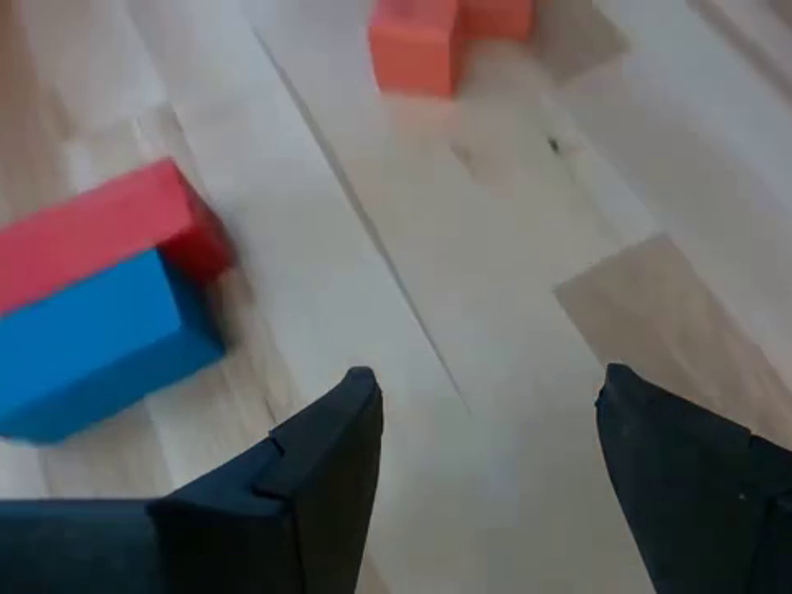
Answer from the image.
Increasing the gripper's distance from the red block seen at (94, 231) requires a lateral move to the right.
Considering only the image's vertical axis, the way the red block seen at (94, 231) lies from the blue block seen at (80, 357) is up.
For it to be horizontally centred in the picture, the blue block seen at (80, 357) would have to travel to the right.
